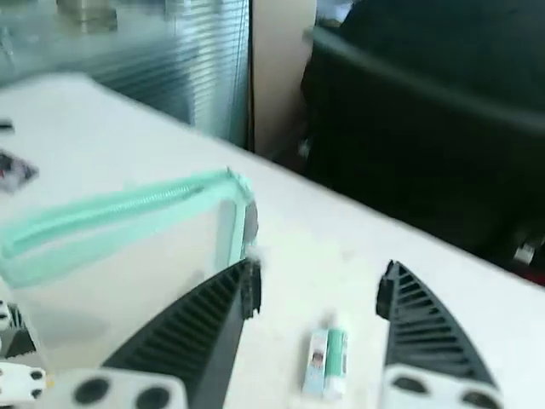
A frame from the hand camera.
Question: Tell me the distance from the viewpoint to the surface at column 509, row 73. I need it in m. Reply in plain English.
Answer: From the lens, the surface at column 509, row 73 is about 0.589 m away.

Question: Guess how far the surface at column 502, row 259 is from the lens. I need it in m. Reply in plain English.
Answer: The camera is separated from the surface at column 502, row 259 by 0.755 m.

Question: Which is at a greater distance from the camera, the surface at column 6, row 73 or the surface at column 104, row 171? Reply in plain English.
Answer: Between the surface at column 104, row 171 and the surface at column 6, row 73, the one that lies farther from the camera is the surface at column 6, row 73.

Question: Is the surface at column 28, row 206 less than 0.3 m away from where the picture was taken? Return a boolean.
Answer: False

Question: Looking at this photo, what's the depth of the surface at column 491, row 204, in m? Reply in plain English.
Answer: From the viewpoint of this photo, the surface at column 491, row 204 is 0.656 m away.

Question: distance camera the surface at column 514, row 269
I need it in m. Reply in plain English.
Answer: In this image, the depth of the surface at column 514, row 269 is roughly 0.777 m.

